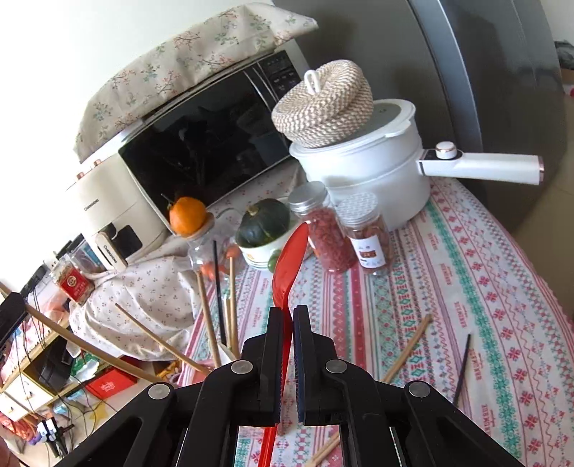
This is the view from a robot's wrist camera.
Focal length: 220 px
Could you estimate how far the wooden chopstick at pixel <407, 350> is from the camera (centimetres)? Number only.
27.4

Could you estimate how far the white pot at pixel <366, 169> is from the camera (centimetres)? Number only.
36.9

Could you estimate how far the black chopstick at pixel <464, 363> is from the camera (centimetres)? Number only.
22.4

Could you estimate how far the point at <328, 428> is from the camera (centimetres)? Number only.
24.5

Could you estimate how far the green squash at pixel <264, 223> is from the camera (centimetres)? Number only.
48.1

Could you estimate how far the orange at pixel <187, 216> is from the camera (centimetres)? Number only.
49.4

